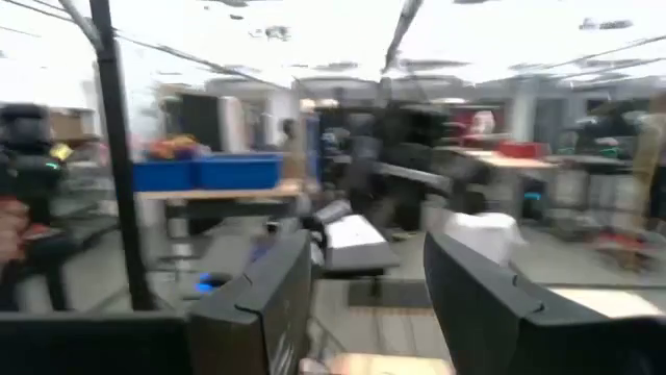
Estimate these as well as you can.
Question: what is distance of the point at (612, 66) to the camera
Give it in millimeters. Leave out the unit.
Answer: 4109

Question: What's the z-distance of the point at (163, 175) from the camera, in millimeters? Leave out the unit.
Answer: 2315

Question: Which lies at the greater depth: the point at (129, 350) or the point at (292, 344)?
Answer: point at (292, 344)

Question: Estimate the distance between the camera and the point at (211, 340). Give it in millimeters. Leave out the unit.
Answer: 41

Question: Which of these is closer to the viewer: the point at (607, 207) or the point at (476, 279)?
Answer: point at (476, 279)

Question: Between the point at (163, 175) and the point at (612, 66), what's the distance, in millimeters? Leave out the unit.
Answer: 5138

